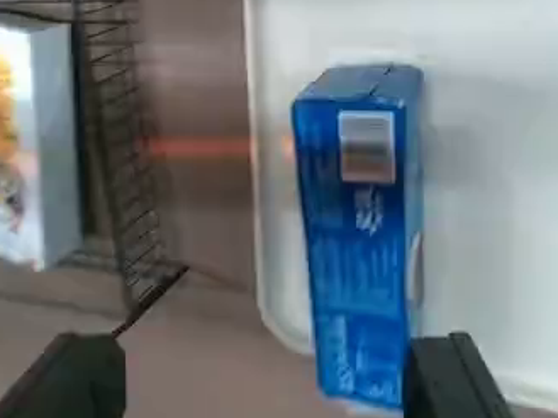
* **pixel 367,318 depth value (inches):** 13.6
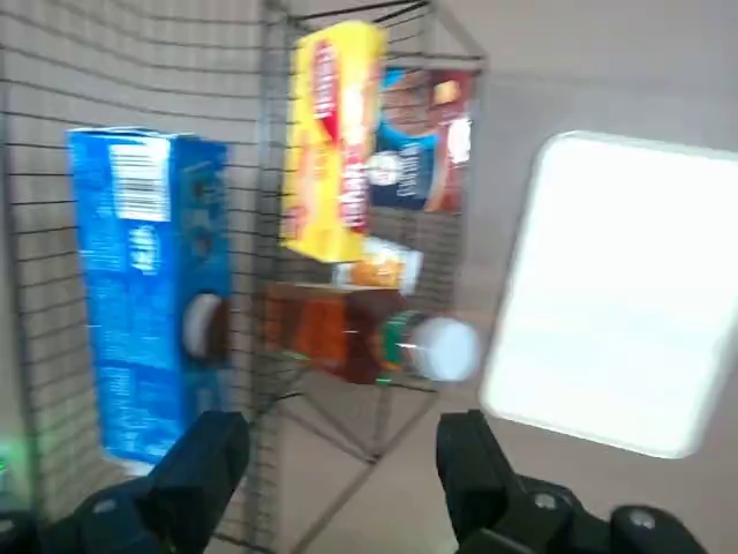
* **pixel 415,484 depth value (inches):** 26.3
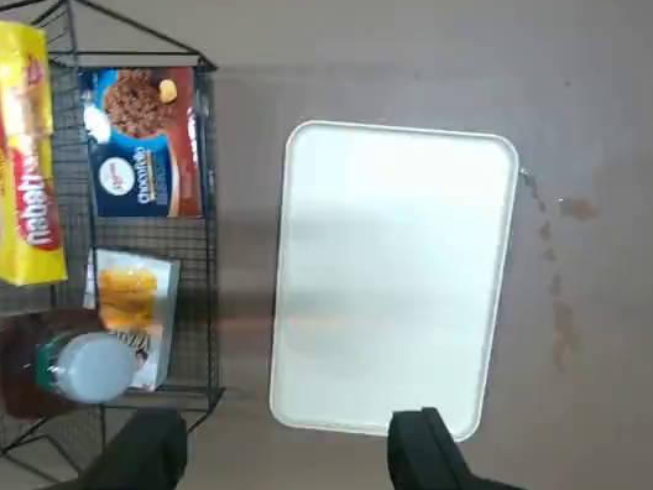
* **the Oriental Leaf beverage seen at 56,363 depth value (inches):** 10.7
